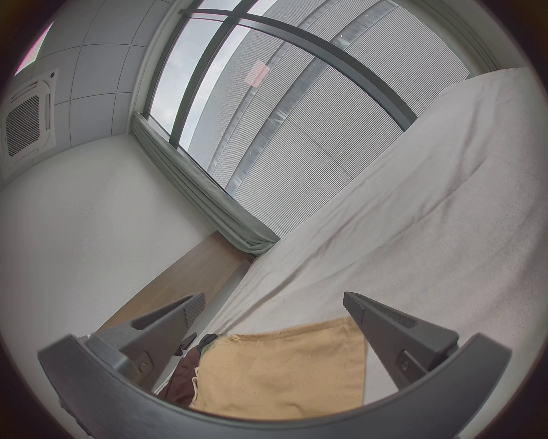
### Range to the spot at pixel (x=379, y=260)?
From the viewpoint of this photo, the spot at pixel (x=379, y=260) is 0.231 metres away.

### Compute the norm of the vector from the spot at pixel (x=184, y=236) to the spot at pixel (x=276, y=160).
Measured in 3D, the distance from the spot at pixel (x=184, y=236) to the spot at pixel (x=276, y=160) is 1.026 metres.

### Could you check if the spot at pixel (x=268, y=333) is closer to the camera than 0.1 metres? True or false?
False

### Please tell me the depth of the spot at pixel (x=181, y=197) as seen from the camera.
The spot at pixel (x=181, y=197) sits 1.415 metres from the camera.

### Give the depth of the spot at pixel (x=184, y=236) relative to the camera.
In this image, the depth of the spot at pixel (x=184, y=236) is roughly 1.194 metres.

